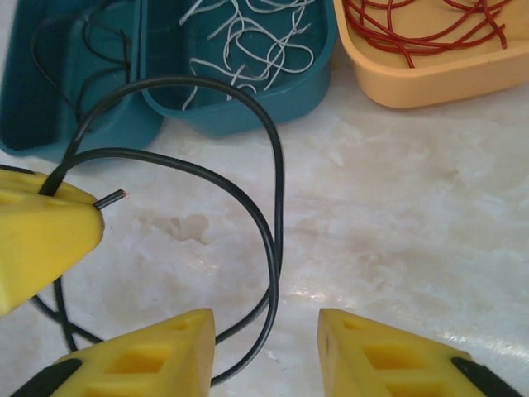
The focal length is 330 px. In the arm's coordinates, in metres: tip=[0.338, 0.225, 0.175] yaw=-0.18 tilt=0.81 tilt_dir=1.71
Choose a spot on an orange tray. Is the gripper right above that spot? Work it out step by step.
Orange tray: pixel (455, 74)
Spot straight below the gripper: (333, 312)
Gap right in the image ≈ 0.094 m
Gap up in the image ≈ 0.144 m
Image right, in the arm's axes = (cos(yaw), sin(yaw)) = (cos(-0.18), sin(-0.18)) = (0.984, -0.179)
Image up, in the arm's axes = (-sin(yaw), cos(yaw)) = (0.179, 0.984)
Move = gap right · image right + gap up · image up = 0.094 · (0.984, -0.179) + 0.144 · (0.179, 0.984) = (0.118, 0.125) m
New position = tip + move = (0.338, 0.225) + (0.118, 0.125) = (0.456, 0.350) m
Distance to move = √(0.118² + 0.125²) = 0.172 m
Lined up (within 0.02 m)? 0.172 ≥ 0.02, so no
